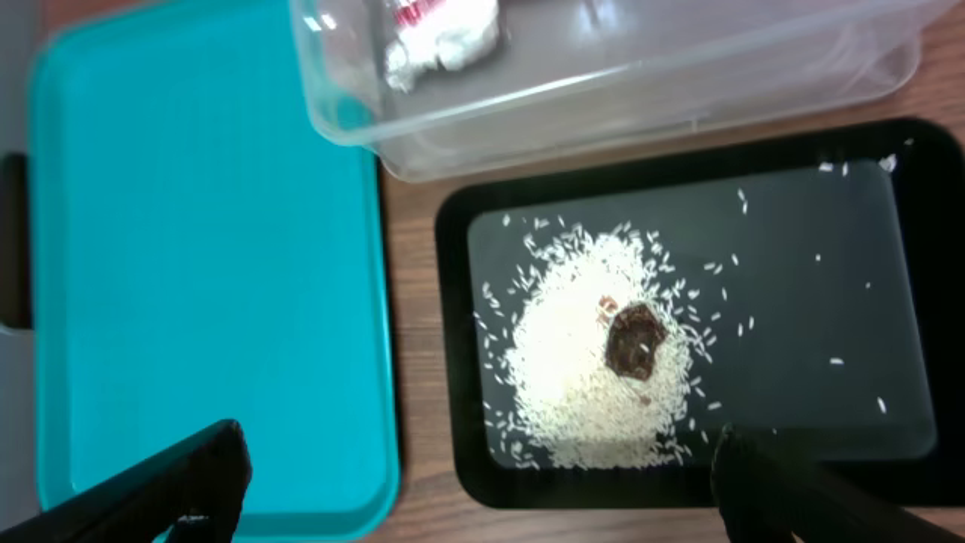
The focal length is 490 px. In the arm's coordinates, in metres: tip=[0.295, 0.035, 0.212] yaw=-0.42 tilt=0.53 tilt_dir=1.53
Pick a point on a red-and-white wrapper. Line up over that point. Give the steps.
Red-and-white wrapper: at (447, 29)
Spot straight below the gripper: (552, 346)
Offset right in the picture ≈ -0.064 m
Offset up in the picture ≈ 0.196 m
Picture right, in the arm's axes = (cos(yaw), sin(yaw)) = (cos(-0.42), sin(-0.42)) = (0.913, -0.408)
Picture up, in the arm's axes = (-sin(yaw), cos(yaw)) = (0.408, 0.913)
Move = offset right × picture right + offset up × picture up = -0.064 × (0.913, -0.408) + 0.196 × (0.408, 0.913) = (0.022, 0.205) m
Target = tip + move = (0.295, 0.035) + (0.022, 0.205) = (0.317, 0.240) m
Distance to move = √(0.022² + 0.205²) = 0.206 m
Lined up before moving (within 0.02 m)? 0.206 ≥ 0.02, so no
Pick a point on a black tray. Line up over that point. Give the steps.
Black tray: at (920, 480)
Spot straight below the gripper: (552, 346)
Offset right in the picture ≈ 0.188 m
Offset up in the picture ≈ -0.062 m
Picture right, in the arm's axes = (cos(yaw), sin(yaw)) = (cos(-0.42), sin(-0.42)) = (0.913, -0.408)
Picture up, in the arm's axes = (-sin(yaw), cos(yaw)) = (0.408, 0.913)
Move = offset right × picture right + offset up × picture up = 0.188 × (0.913, -0.408) + (-0.062) × (0.408, 0.913) = (0.146, -0.133) m
Target = tip + move = (0.295, 0.035) + (0.146, -0.133) = (0.441, -0.098) m
Distance to move = √(0.146² + (-0.133)²) = 0.197 m
Lined up before moving (within 0.02 m)? 0.197 ≥ 0.02, so no
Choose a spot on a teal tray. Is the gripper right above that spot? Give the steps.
Teal tray: at (213, 308)
Spot straight below the gripper: (552, 346)
Offset right in the picture ≈ -0.256 m
Offset up in the picture ≈ 0.019 m
Picture right, in the arm's axes = (cos(yaw), sin(yaw)) = (cos(-0.42), sin(-0.42)) = (0.913, -0.408)
Picture up, in the arm's axes = (-sin(yaw), cos(yaw)) = (0.408, 0.913)
Move = offset right × picture right + offset up × picture up = -0.256 × (0.913, -0.408) + 0.019 × (0.408, 0.913) = (-0.226, 0.122) m
Target = tip + move = (0.295, 0.035) + (-0.226, 0.122) = (0.069, 0.157) m
Distance to move = √((-0.226)² + 0.122²) = 0.257 m
Lined up (within 0.02 m)? 0.257 ≥ 0.02, so no
